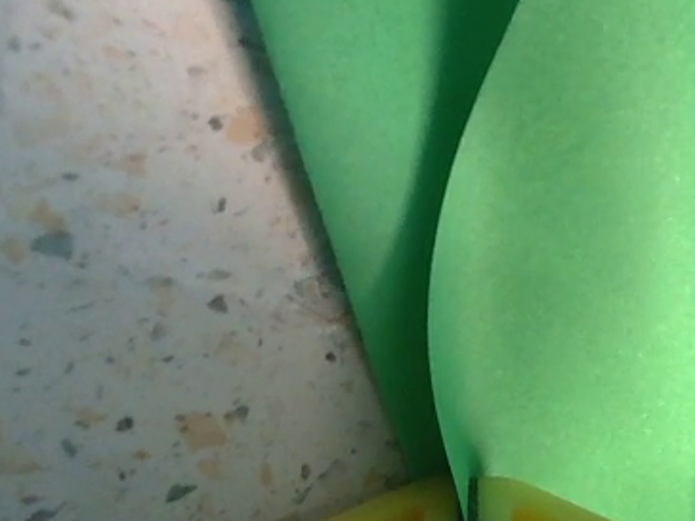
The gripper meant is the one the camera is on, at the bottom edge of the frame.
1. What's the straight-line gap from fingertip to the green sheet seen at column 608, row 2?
63 mm.
